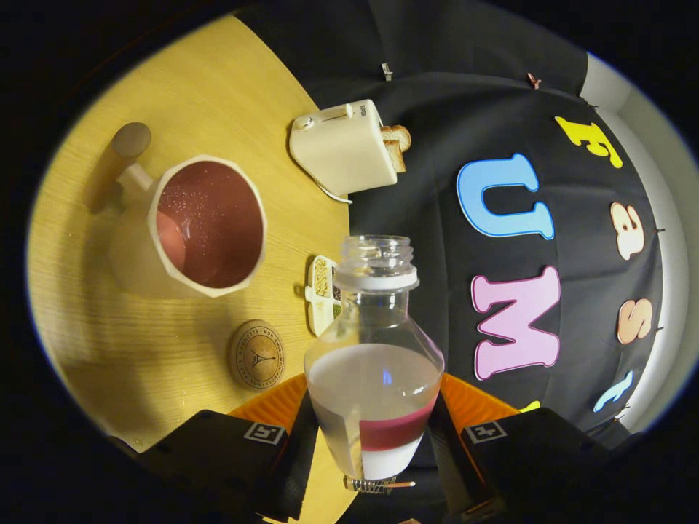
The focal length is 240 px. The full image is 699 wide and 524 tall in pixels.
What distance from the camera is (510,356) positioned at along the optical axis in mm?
510

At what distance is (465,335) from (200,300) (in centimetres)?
61.5

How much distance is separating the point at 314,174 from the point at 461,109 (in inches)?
27.83

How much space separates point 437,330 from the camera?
1.928ft

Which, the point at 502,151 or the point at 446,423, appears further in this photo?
the point at 502,151

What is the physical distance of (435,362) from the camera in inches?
3.38

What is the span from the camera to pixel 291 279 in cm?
33.7

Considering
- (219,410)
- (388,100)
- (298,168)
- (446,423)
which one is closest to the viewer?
(446,423)

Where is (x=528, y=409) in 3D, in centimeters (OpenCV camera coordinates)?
(55.3, 54.3, 44.9)

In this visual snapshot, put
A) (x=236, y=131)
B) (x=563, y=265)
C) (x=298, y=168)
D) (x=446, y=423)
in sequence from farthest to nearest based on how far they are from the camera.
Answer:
(x=563, y=265)
(x=298, y=168)
(x=236, y=131)
(x=446, y=423)

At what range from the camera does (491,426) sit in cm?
5.3

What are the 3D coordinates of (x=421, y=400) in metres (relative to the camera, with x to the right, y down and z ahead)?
(0.027, 0.063, 0.076)

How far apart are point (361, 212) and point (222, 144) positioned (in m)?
0.498

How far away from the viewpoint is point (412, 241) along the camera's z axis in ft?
2.104

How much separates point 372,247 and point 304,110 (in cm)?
63.5

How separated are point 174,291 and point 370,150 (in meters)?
0.358

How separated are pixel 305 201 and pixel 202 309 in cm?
31.4

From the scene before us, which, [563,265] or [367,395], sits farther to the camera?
[563,265]

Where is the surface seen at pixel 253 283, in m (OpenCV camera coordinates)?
(-0.113, 0.027, 0.262)

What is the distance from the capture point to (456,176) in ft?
2.054

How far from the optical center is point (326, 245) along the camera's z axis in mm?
477

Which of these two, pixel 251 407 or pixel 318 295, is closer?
pixel 251 407

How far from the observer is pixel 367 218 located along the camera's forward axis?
68.9cm
